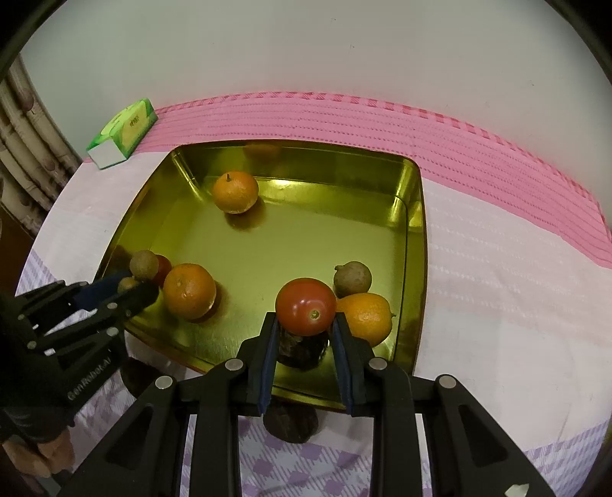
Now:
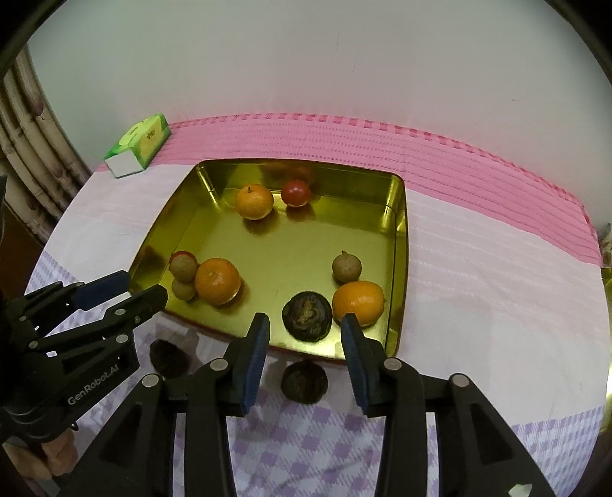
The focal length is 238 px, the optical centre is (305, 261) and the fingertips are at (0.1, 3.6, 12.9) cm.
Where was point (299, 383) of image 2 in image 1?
[282, 422]
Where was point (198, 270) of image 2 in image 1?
[166, 278]
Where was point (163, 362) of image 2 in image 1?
[132, 383]
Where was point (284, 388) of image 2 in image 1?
[266, 424]
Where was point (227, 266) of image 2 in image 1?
[199, 273]
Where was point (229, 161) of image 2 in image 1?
[209, 145]
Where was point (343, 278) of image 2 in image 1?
[348, 290]
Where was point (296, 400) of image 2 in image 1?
[279, 438]
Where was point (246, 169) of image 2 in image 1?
[230, 153]
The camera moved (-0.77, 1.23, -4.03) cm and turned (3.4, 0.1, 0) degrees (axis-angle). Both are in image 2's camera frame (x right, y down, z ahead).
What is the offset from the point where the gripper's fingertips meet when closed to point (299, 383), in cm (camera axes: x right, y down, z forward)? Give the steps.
Match in image 1: (282, 422)
Lens distortion: too large to triangulate
Depth by eye ~ 15.1 cm
Right of the camera ~ -0.4 cm
Down from the camera ~ 8.5 cm
From the fingertips = (right, down, depth) - fingertips = (-0.4, 8.5, 15.1) - (0.1, 3.6, 12.9) = (-0.5, 4.9, 2.2) cm
Between the fingers? no
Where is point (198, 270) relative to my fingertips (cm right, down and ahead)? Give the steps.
Match in image 1: (166, 278)
Lens distortion: too large to triangulate
Depth by eye ~ 19.4 cm
Right of the camera ~ -9.4 cm
Down from the camera ~ 0.8 cm
From the fingertips = (right, down, depth) - fingertips = (-9.4, 0.8, 19.4) - (0.1, 3.6, 12.9) = (-9.5, -2.8, 6.5) cm
Between the fingers? no
